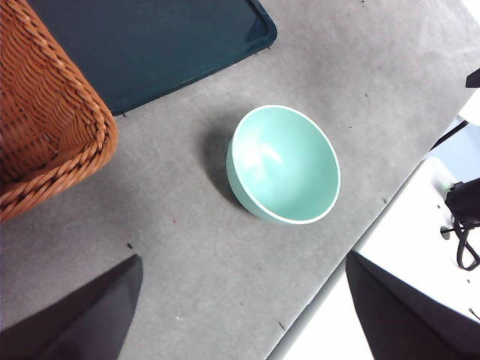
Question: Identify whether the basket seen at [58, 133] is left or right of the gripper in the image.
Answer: left

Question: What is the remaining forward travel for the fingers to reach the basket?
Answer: 16 centimetres

